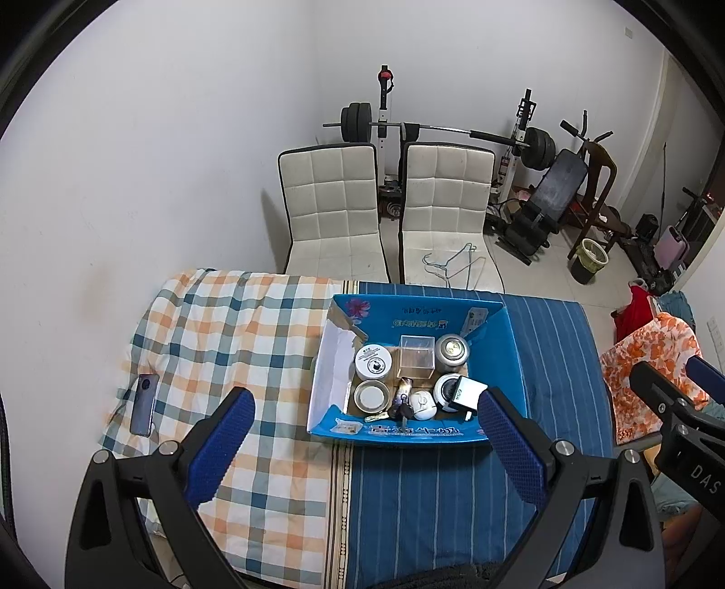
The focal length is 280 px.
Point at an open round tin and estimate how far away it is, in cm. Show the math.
Position in the image: (371, 395)
Endpoints: (353, 397), (390, 397)
Size in pixels = 390 - 353 = 37 px
Actual size ≈ 6.6 cm
Distance from the camera = focal length * actual size / size in pixels = 280 * 6.6 / 37 = 49.9 cm
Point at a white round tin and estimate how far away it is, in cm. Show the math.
Position in the image: (373, 361)
Endpoints: (355, 363), (392, 360)
Size in pixels = sqrt((392 - 355)^2 + (363 - 360)^2) = 37 px
Actual size ≈ 6.8 cm
Distance from the camera = focal length * actual size / size in pixels = 280 * 6.8 / 37 = 51.5 cm
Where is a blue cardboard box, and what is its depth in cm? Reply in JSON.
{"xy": [507, 358], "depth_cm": 44.1}
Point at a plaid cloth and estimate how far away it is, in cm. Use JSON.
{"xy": [235, 326], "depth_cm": 59.6}
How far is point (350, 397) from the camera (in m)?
0.50
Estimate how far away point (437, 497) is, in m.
0.39
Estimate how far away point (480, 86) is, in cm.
142.5
